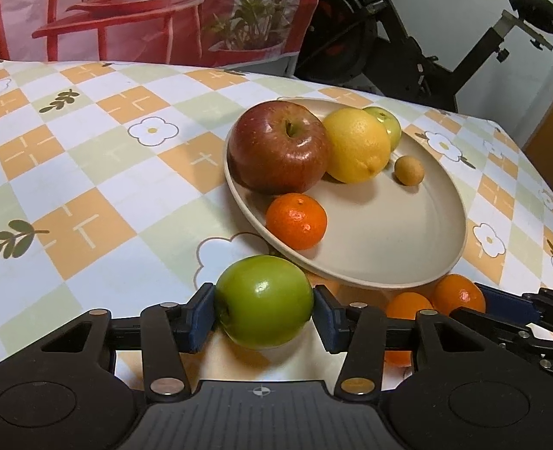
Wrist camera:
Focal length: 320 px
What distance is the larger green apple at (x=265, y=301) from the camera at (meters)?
0.127 m, roughly.
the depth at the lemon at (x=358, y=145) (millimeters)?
It's 213 mm away.
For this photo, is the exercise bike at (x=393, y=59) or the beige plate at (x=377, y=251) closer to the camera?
The beige plate is the nearer one.
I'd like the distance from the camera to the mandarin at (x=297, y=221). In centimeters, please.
Its depth is about 18.5 cm.
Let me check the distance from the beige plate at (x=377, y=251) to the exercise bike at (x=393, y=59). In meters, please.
About 1.108 m.
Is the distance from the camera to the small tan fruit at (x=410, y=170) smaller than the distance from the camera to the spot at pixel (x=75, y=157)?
Nope.
